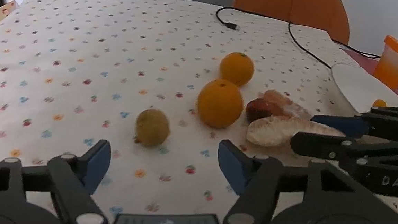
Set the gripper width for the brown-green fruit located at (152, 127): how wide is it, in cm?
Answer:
Approximately 2.5 centimetres
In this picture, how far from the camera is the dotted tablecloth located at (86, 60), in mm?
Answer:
Approximately 265 millimetres
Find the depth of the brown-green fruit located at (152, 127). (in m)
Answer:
Approximately 0.183 metres
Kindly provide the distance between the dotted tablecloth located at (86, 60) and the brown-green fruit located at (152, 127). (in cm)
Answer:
Approximately 12.5 centimetres
